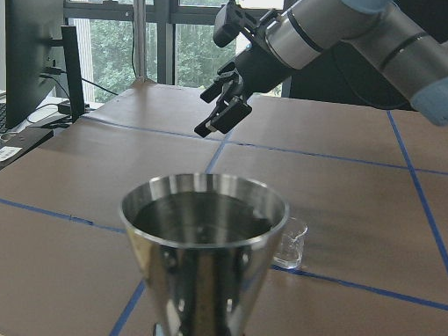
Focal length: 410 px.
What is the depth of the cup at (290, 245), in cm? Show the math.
Real span ~ 7.6 cm
Opposite edges: (285, 268), (297, 218)
Apparent span = sqrt((297 - 285)**2 + (268 - 218)**2) = 51 px
Depth = focal length * real span / apparent span = 410 * 7.6 / 51 = 61.1 cm
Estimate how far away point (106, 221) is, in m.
0.682
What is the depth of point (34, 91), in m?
1.069
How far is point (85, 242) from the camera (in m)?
0.631
